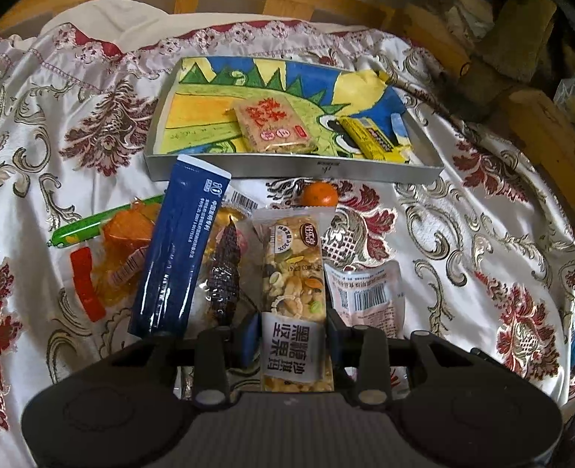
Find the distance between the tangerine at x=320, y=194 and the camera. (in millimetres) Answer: 250 millimetres
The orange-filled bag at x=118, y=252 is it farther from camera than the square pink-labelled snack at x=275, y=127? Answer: No
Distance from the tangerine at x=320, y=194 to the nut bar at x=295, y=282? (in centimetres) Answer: 12.4 centimetres
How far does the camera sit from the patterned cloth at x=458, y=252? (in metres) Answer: 0.286 metres
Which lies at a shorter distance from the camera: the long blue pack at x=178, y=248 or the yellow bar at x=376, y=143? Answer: The long blue pack
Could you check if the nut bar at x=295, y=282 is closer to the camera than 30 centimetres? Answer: Yes
